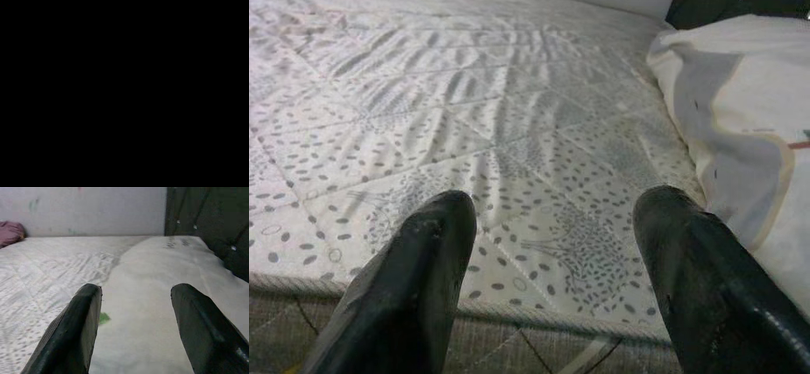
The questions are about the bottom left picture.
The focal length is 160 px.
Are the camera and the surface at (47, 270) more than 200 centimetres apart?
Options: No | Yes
No
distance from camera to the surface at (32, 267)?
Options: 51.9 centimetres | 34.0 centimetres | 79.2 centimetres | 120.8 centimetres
79.2 centimetres
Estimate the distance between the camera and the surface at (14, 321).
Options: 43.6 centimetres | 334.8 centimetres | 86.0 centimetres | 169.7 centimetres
43.6 centimetres
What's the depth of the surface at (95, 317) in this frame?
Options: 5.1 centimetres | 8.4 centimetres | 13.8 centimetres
8.4 centimetres
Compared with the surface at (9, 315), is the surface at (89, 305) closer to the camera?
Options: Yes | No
Yes
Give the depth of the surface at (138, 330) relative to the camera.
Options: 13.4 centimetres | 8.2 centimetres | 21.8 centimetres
21.8 centimetres
